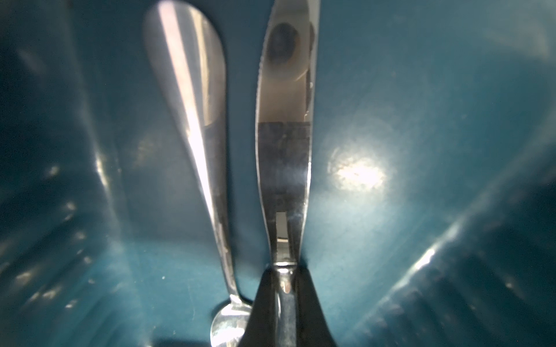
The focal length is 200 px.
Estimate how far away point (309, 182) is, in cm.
6.6
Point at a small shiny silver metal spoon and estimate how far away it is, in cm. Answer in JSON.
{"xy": [182, 41], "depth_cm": 4.5}
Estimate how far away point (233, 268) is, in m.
0.091
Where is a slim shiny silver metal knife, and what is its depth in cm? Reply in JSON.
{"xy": [275, 69], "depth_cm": 4.9}
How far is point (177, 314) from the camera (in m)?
0.116
